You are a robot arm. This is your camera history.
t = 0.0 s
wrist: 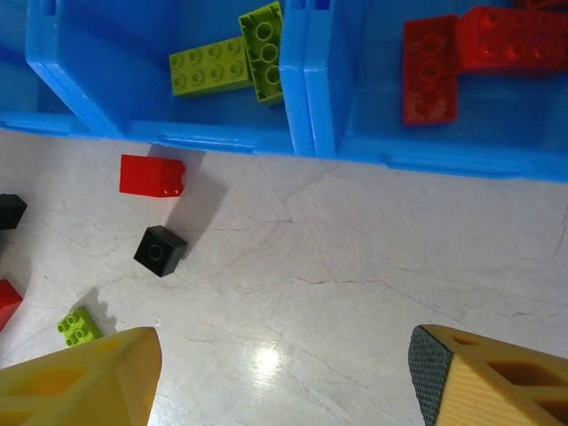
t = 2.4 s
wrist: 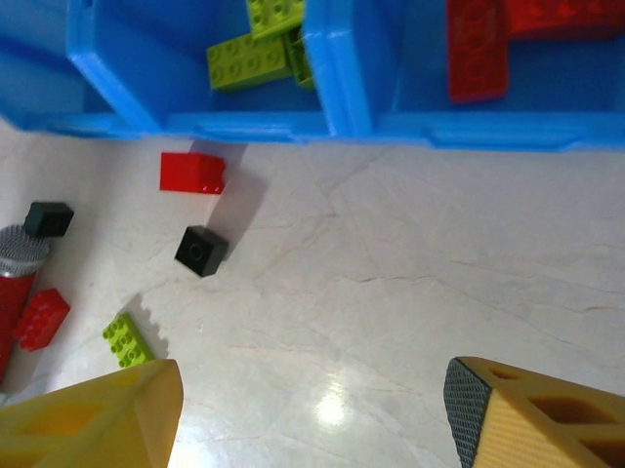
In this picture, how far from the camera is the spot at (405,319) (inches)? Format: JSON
{"estimate_in": 10.8}
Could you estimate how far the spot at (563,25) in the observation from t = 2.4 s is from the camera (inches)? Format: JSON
{"estimate_in": 7.8}
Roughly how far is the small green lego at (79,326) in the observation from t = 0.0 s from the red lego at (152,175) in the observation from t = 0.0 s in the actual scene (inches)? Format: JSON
{"estimate_in": 7.0}
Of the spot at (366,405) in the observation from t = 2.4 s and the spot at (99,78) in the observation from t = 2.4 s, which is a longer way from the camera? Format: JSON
{"estimate": "spot at (366,405) in the observation from t = 2.4 s"}
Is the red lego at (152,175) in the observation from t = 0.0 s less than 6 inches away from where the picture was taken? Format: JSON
{"estimate": false}
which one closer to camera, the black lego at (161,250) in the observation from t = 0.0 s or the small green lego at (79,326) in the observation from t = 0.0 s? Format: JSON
{"estimate": "black lego"}
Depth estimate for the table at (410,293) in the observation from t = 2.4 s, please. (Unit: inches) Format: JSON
{"estimate_in": 10.7}
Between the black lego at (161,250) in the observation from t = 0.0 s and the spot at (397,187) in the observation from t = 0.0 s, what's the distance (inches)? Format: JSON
{"estimate_in": 7.6}
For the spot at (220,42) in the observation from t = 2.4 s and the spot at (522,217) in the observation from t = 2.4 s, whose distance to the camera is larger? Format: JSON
{"estimate": "spot at (220,42) in the observation from t = 2.4 s"}
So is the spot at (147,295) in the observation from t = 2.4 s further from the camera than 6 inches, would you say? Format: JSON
{"estimate": true}
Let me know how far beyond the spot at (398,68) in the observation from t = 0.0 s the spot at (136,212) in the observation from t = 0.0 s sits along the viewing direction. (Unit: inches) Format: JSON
{"estimate_in": 3.0}
